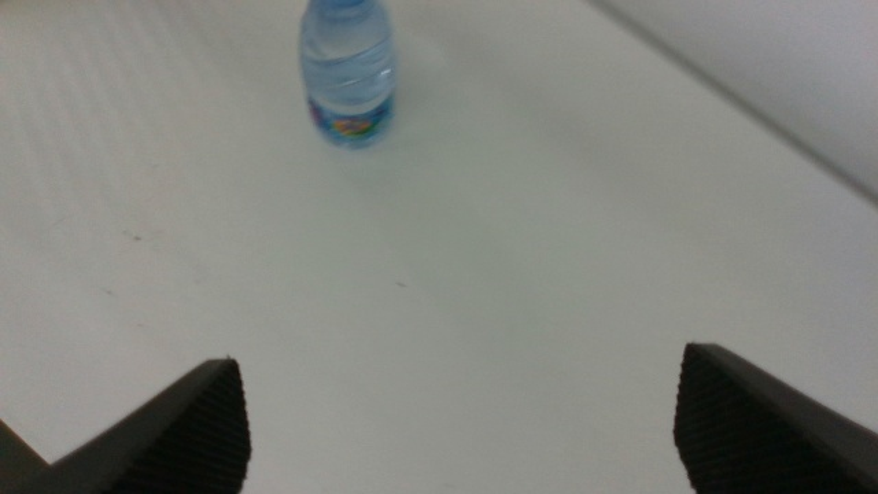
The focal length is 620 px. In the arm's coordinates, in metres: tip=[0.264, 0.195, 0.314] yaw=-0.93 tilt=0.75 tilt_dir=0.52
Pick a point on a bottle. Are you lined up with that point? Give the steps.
Bottle: at (347, 76)
Going straight down, the gripper lands at: (396, 479)
Offset right in the image ~ -0.044 m
Offset up in the image ~ 0.240 m
Image right, in the arm's axes = (cos(yaw), sin(yaw)) = (cos(-0.93), sin(-0.93)) = (0.598, -0.802)
Image up, in the arm's axes = (-sin(yaw), cos(yaw)) = (0.802, 0.598)
Move = offset right * image right + offset up * image up = -0.044 * (0.598, -0.802) + 0.240 * (0.802, 0.598) = (0.166, 0.179) m
New position = tip + move = (0.264, 0.195) + (0.166, 0.179) = (0.430, 0.374) m
Length of the move = sqrt(0.166**2 + 0.179**2) = 0.244 m
Lined up (within 0.02 m)? 0.244 >= 0.02, so no
